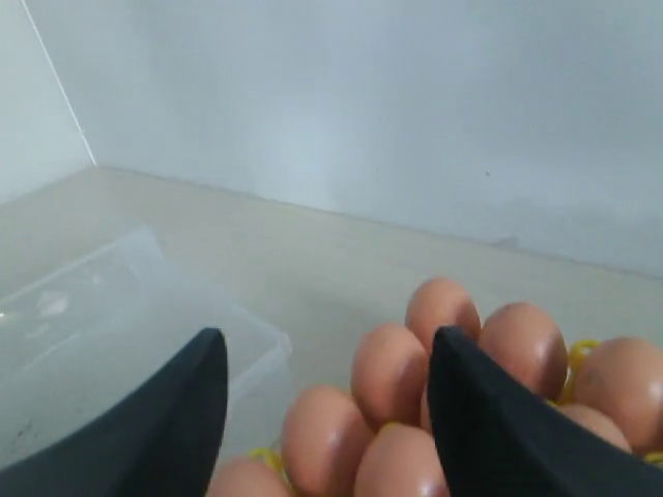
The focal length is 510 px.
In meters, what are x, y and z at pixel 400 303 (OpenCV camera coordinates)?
(0.056, 0.060, 0.403)

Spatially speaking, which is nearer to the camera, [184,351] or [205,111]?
[184,351]

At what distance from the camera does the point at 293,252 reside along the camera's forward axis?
51.8 cm

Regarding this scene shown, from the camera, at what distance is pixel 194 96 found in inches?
25.29

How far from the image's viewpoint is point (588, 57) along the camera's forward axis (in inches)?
13.02

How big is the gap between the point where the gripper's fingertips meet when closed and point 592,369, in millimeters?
159

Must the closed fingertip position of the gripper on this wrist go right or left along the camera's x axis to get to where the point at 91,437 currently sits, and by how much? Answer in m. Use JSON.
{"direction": "left", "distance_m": 0.033}

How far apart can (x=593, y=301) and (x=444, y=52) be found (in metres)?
0.211

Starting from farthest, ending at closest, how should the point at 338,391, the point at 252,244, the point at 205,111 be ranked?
the point at 205,111 > the point at 252,244 > the point at 338,391

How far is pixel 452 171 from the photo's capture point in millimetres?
440

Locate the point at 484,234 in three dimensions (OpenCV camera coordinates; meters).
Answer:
(0.136, 0.006, 0.451)

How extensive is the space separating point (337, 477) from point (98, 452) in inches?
6.53

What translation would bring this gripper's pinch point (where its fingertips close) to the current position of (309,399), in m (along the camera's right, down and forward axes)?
(-0.009, 0.047, 0.116)

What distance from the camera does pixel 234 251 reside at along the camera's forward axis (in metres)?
0.549

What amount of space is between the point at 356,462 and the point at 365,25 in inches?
13.34

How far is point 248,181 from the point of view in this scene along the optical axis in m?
0.657

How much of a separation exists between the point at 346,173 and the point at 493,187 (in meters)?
0.160

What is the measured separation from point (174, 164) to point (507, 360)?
2.071 ft

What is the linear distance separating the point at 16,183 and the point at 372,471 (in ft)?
2.967

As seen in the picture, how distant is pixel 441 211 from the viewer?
0.469 metres

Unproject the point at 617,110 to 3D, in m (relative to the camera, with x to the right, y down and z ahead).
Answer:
(0.187, -0.077, 0.335)

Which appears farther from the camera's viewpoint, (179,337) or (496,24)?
(179,337)

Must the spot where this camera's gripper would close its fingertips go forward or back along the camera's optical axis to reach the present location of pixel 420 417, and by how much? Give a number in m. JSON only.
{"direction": "forward", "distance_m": 0.120}

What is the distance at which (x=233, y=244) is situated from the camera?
1.845 ft

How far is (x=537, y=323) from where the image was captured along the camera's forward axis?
25.2 centimetres

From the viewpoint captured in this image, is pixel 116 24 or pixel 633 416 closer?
pixel 633 416

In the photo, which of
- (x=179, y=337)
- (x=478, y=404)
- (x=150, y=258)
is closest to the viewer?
(x=478, y=404)
